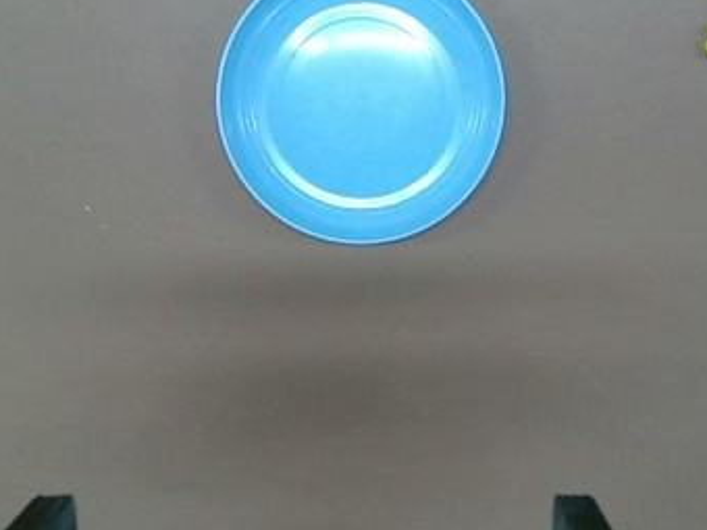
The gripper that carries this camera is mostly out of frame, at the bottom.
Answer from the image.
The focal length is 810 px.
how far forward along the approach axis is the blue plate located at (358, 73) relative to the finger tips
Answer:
Still 41.2 centimetres.
